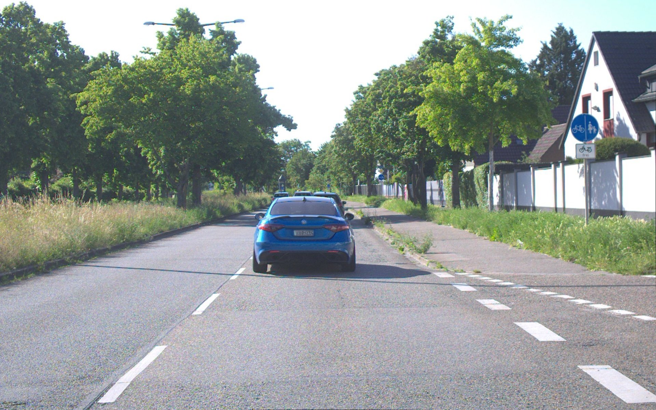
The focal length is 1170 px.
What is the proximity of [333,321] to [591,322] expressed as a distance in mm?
2824

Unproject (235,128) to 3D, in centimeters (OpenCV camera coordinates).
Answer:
(-461, -367, 5993)

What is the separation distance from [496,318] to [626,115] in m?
38.7

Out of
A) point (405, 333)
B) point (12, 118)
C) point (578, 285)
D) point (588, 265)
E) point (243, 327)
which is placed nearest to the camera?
point (405, 333)

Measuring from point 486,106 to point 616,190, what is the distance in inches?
205

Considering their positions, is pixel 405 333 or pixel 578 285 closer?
pixel 405 333

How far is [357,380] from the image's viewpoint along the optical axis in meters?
8.98

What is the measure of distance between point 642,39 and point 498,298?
3875 cm

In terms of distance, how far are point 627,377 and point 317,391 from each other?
239 centimetres

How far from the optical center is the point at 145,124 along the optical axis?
193ft

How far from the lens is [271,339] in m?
11.6

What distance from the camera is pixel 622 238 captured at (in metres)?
20.5

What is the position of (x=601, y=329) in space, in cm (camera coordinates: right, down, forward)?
(279, 129, 1187)

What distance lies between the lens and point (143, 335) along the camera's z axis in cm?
1231

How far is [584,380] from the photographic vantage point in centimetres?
881

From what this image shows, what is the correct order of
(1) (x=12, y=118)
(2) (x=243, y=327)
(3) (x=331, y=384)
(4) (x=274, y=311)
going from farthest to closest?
(1) (x=12, y=118), (4) (x=274, y=311), (2) (x=243, y=327), (3) (x=331, y=384)

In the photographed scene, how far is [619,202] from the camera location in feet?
116

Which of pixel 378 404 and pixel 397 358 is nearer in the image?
pixel 378 404

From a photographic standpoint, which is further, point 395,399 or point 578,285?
point 578,285

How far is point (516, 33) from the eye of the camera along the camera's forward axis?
38.5 metres

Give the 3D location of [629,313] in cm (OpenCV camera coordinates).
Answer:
(340, 125, 1313)

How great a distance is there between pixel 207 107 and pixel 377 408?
175 feet

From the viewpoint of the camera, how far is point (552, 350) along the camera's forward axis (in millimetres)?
10316
